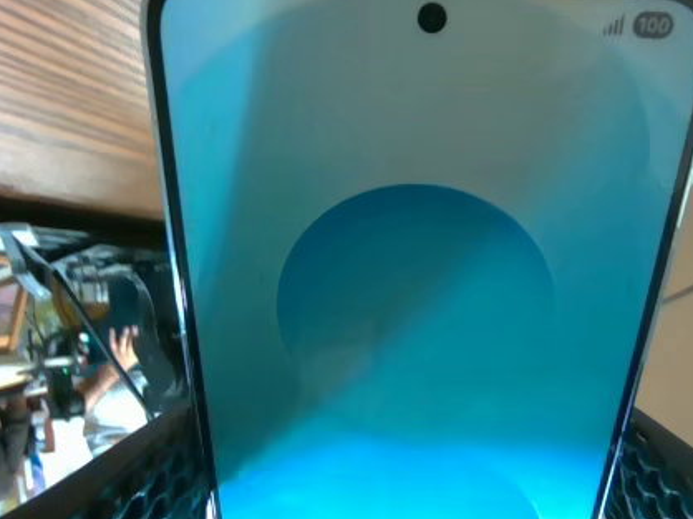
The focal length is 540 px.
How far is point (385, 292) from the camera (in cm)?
7.8
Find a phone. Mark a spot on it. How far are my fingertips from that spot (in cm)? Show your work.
Where the fingertips would meet: pixel (406, 430), depth: about 9.5 cm
Phone: pixel (428, 120), depth: about 6.9 cm
Ahead = object depth - fingertip depth = 6.9 - 9.5 = -2.6 cm
Right of the fingertips: about 0.3 cm
Down from the fingertips: about -4.9 cm
Total distance = sqrt(ahead^2 + right^2 + down^2) = sqrt((-2.6)^2 + 0.3^2 + (-4.9)^2) = 5.6 cm
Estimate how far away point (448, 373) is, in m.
0.083
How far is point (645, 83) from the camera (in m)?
0.067
